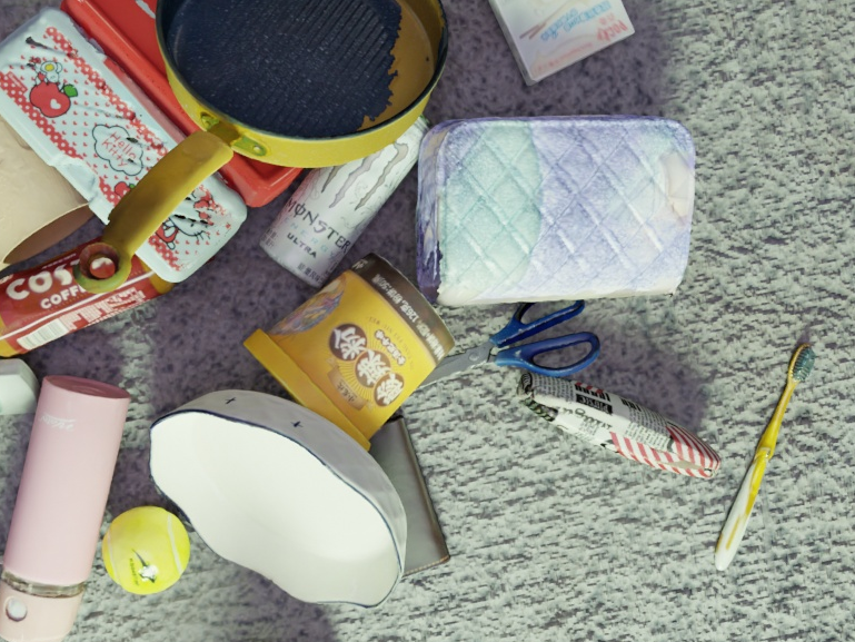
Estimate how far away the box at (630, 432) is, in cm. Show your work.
Endpoints: (519, 382), (718, 468)
Real span ≈ 16.4 cm
Apparent span = sqrt((718 - 519)^2 + (468 - 382)^2) = 217 px
Focal length ≈ 1020 px
Depth = focal length * real span / apparent span = 1020 * 16.4 / 217 = 77.1 cm
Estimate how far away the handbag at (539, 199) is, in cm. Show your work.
Endpoints: (416, 209), (692, 209)
Real span ≈ 19.9 cm
Apparent span = 692 - 416 = 276 px
Depth = focal length * real span / apparent span = 1020 * 19.9 / 276 = 73.5 cm
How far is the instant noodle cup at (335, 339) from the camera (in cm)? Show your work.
Endpoints: (295, 401), (413, 284)
Real span ≈ 12.0 cm
Apparent span = sqrt((413 - 295)^2 + (401 - 284)^2) = 166 px
Depth = focal length * real span / apparent span = 1020 * 12.0 / 166 = 73.7 cm
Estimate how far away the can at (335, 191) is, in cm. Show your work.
Endpoints: (420, 116), (296, 276)
Real span ≈ 14.8 cm
Apparent span = sqrt((420 - 296)^2 + (276 - 116)^2) = 202 px
Depth = focal length * real span / apparent span = 1020 * 14.8 / 202 = 74.7 cm
